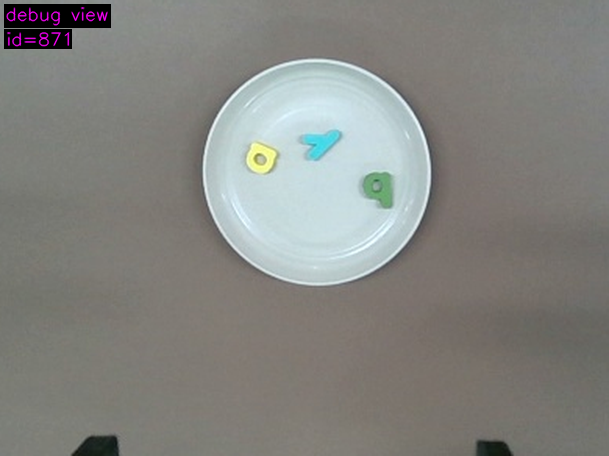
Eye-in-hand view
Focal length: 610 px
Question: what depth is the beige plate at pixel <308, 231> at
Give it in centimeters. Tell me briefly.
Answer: Roughly 56.1 cm from the viewpoint.

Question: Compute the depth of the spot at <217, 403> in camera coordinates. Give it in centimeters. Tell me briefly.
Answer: The spot at <217, 403> sits about 61.7 cm away.

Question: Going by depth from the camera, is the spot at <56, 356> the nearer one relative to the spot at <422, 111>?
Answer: no

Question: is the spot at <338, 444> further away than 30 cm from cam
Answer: yes

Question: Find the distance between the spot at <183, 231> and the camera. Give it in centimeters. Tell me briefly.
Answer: 57.7 cm, roughly.

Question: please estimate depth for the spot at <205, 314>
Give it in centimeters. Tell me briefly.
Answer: Estimated at 59.5 cm.

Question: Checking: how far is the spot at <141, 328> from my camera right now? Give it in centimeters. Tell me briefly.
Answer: 60.5 cm, roughly.

